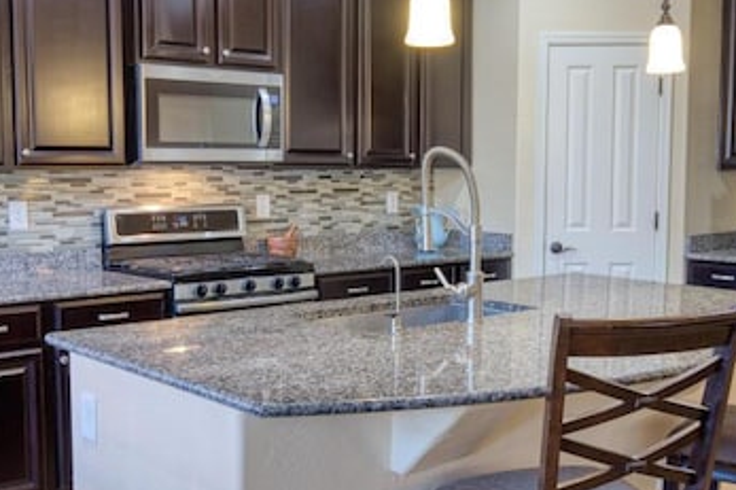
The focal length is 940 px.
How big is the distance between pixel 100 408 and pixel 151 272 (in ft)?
5.19

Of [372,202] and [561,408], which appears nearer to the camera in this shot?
[561,408]

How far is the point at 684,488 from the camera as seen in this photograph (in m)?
1.99

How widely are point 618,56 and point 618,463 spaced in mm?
3663

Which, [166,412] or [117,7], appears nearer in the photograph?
[166,412]

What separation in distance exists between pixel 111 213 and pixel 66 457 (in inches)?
44.0

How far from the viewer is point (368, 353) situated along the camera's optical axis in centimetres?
221

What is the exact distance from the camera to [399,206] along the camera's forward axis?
541 cm

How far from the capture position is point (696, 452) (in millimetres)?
1916

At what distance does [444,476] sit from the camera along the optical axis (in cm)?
234

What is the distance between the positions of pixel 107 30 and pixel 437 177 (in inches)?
90.7

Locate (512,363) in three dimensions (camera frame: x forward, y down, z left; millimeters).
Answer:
(2095, 263, -320)

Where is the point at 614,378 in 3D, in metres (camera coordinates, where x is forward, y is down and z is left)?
(1.98, 0.28, -0.52)

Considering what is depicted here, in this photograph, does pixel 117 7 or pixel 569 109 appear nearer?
pixel 117 7

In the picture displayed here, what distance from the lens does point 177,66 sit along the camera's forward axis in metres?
3.97

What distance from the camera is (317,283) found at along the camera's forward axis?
437 cm

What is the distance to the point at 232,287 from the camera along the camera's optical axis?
395 cm

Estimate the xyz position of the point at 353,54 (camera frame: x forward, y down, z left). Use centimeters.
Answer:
(480, -97, 8)

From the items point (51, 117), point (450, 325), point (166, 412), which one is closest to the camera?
point (166, 412)

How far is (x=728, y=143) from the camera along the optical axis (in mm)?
5196

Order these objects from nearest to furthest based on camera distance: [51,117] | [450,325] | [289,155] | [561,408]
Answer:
[561,408]
[450,325]
[51,117]
[289,155]

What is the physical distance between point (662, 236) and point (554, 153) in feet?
2.39

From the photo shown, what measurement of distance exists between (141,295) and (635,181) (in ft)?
9.13
